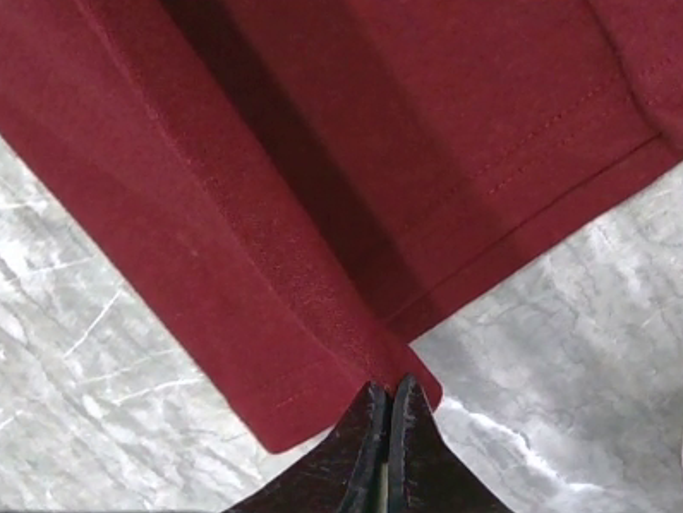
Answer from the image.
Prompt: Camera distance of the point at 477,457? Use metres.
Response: 0.219 m

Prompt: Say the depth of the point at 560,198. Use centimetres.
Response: 18.7 cm

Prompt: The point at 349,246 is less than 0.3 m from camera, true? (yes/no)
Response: yes

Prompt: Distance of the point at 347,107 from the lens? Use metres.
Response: 0.193 m

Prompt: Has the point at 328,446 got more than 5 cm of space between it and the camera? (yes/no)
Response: yes

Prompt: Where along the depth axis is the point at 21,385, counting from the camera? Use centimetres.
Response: 25.1 cm

